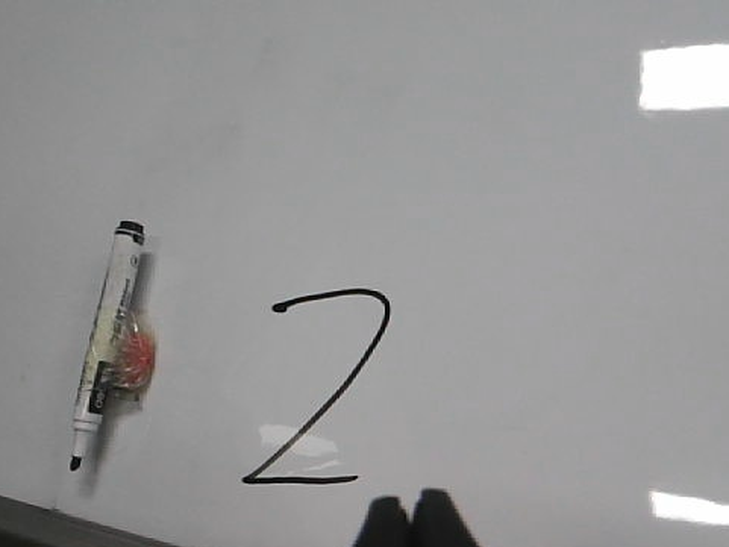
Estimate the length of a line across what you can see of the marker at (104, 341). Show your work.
Physical size ≈ 14.0 cm
Endpoints: (74, 471), (133, 222)
Size in the image = √((133 − 74)² + (471 − 222)²) = 256 px
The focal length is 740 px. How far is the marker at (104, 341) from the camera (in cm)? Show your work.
Depth = focal length × physical size ÷ size in the image = 740 × 14.0 ÷ 256 = 40.5 cm
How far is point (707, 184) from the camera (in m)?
0.328
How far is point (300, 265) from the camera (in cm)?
39.6
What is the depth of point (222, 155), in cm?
43.7
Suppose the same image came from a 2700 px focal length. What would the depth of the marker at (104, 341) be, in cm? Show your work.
Depth = focal length × physical size ÷ size in the image = 2700 × 14.0 ÷ 256 = 147.7 cm
